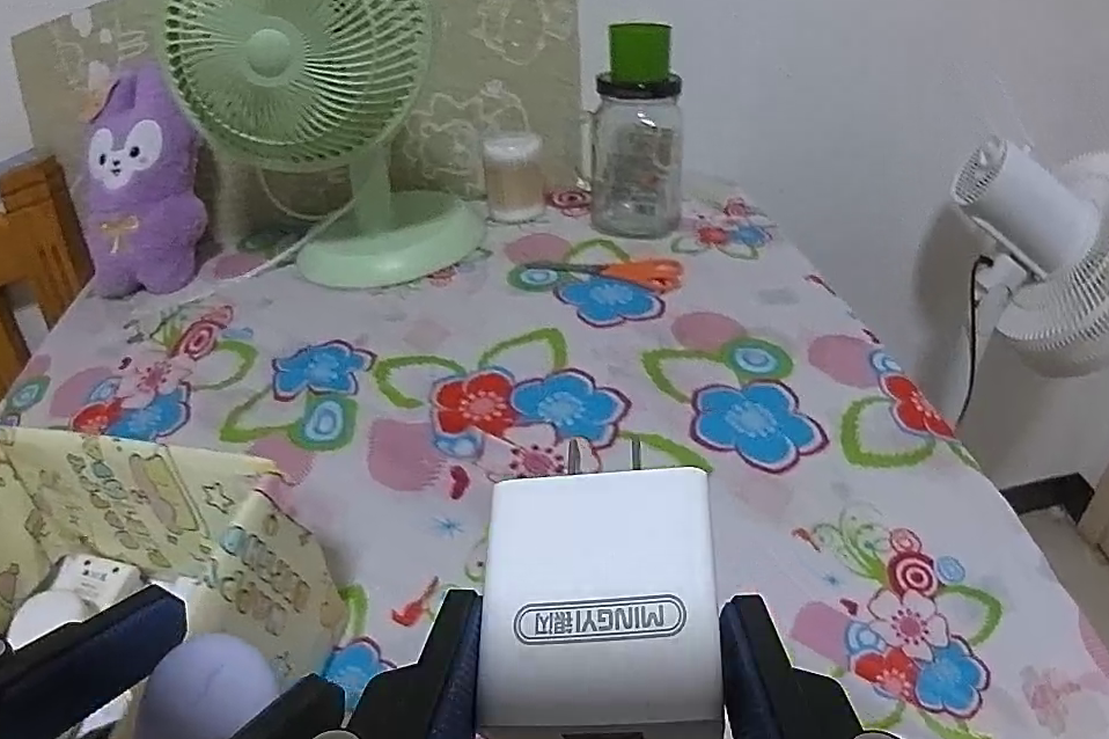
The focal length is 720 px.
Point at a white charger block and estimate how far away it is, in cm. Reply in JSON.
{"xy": [600, 599], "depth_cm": 11.1}
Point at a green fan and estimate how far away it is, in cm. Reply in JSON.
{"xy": [298, 23], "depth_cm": 38.3}
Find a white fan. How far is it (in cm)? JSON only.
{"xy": [1088, 264], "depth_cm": 61.7}
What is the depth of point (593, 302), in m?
0.523
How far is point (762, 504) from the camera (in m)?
0.363
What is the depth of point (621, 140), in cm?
56.0
